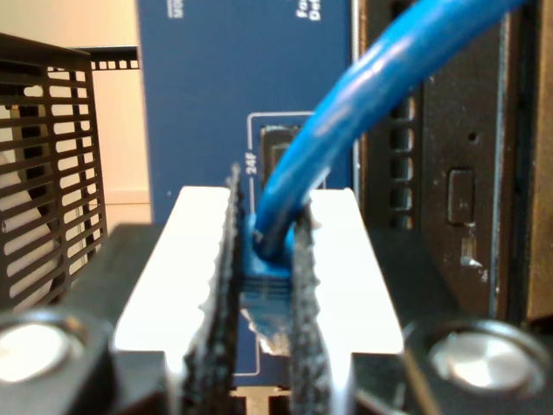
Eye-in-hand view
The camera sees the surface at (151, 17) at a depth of 131 millimetres.
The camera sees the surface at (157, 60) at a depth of 133 millimetres.
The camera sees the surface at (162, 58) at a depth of 133 millimetres.
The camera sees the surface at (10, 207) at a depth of 358 millimetres.
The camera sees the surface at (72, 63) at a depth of 498 millimetres.
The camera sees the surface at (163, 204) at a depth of 140 millimetres.
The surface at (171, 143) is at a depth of 137 millimetres.
